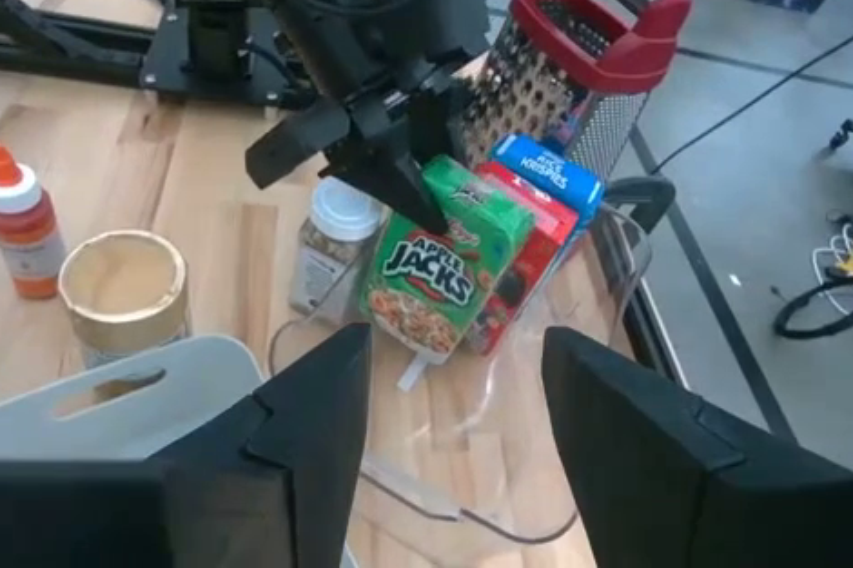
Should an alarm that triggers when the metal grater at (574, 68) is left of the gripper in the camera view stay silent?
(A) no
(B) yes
(B)
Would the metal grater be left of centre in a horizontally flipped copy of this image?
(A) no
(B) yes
(B)
